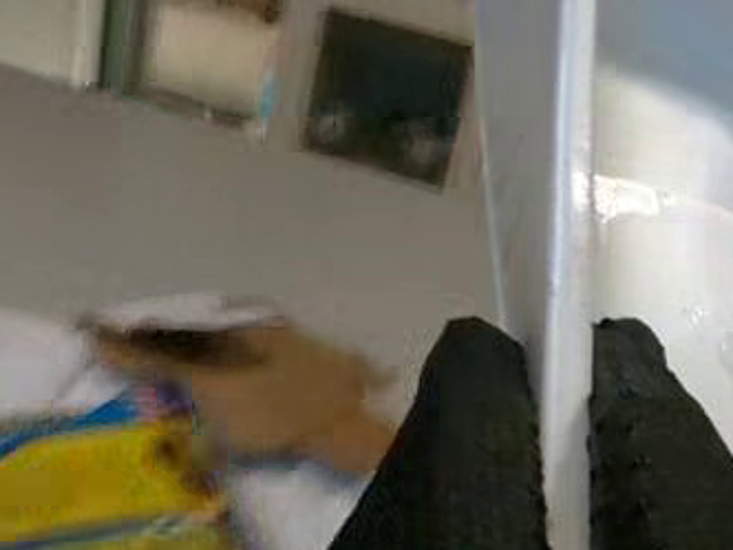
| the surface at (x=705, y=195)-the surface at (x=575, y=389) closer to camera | The surface at (x=575, y=389) |
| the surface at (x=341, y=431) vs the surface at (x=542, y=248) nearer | The surface at (x=542, y=248) |
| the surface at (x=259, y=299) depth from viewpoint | 46 cm |
